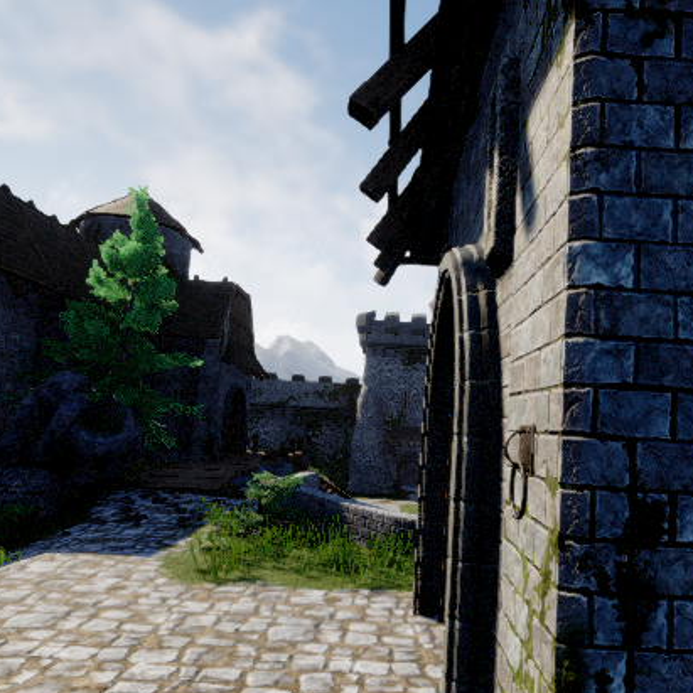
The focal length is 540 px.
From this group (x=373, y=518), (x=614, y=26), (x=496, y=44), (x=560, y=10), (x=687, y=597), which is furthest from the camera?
(x=373, y=518)

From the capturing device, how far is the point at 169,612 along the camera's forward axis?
629 centimetres

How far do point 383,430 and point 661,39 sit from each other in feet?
163

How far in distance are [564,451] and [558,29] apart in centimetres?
185

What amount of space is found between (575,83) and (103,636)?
20.5ft

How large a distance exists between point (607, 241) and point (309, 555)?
8.26 metres

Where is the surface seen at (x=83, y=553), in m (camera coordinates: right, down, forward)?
(-4.08, 3.29, 8.71)

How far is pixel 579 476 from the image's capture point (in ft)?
6.17

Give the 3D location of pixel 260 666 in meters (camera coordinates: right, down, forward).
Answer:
(-0.78, 2.98, 4.94)

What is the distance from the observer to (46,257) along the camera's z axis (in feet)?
62.3

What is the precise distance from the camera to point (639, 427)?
1885 millimetres

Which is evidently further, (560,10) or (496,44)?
(496,44)

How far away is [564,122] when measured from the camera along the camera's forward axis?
221 cm

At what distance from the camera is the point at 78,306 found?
55.9ft

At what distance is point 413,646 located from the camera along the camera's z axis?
5.43 m

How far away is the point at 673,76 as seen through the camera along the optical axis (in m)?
2.06

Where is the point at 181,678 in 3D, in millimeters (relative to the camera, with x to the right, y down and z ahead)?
(-1420, 2906, 4693)

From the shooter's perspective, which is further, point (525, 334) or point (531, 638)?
point (525, 334)

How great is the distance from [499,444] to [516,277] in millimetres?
1043

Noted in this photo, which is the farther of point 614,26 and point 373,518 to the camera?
point 373,518

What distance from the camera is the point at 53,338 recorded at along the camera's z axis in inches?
737

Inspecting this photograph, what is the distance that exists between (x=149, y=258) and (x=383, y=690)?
641 inches

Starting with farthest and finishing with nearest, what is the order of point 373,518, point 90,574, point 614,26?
point 373,518
point 90,574
point 614,26
